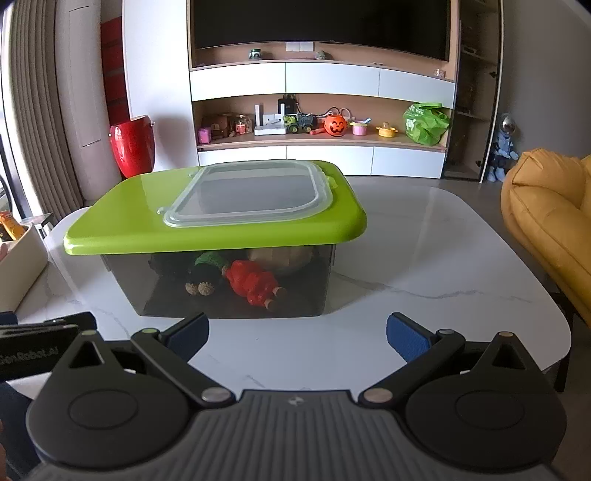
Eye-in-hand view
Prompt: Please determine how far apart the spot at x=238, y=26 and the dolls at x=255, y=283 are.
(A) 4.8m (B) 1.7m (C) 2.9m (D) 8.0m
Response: B

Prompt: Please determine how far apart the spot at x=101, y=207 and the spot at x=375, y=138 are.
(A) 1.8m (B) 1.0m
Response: A

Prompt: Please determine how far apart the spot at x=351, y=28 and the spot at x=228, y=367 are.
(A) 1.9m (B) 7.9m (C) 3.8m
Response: A

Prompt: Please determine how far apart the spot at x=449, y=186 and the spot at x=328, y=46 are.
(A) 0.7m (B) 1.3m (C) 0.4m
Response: B

